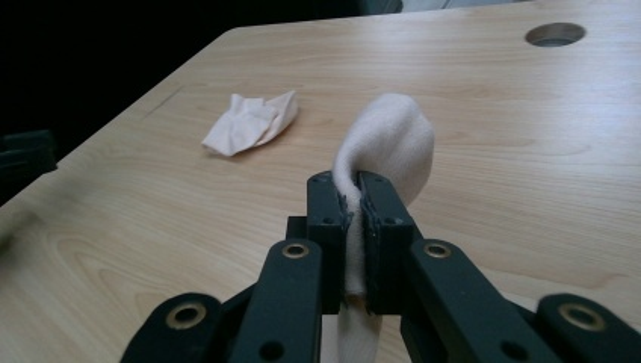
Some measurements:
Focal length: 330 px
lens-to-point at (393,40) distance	41.6 cm.
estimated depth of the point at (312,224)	7.6 cm.
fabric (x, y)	(386,148)
